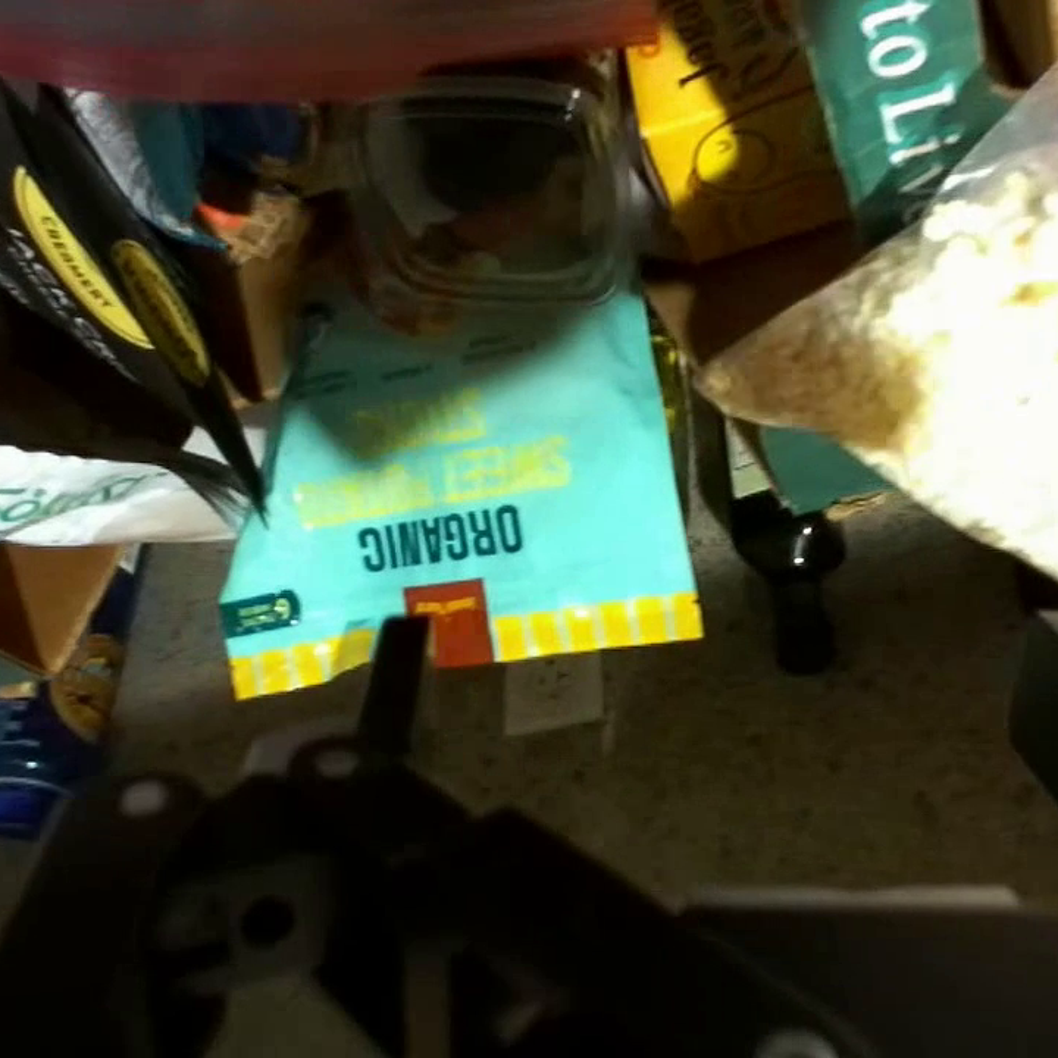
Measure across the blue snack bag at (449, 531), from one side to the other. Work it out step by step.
True span: about 15.7 cm
Edges: (424, 333), (467, 664)
Apparent span = sqrt((467 - 424)^2 + (664 - 333)^2) = 334 px
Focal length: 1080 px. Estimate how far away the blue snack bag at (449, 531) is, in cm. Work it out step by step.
Depth = focal length * true span / apparent span = 1080 * 15.7 / 334 = 50.8 cm
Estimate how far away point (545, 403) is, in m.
0.483
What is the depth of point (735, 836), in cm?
59.7
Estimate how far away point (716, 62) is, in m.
0.432
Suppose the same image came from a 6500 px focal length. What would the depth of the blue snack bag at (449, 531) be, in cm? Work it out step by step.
Depth = focal length * true span / apparent span = 6500 * 15.7 / 334 = 305.5 cm
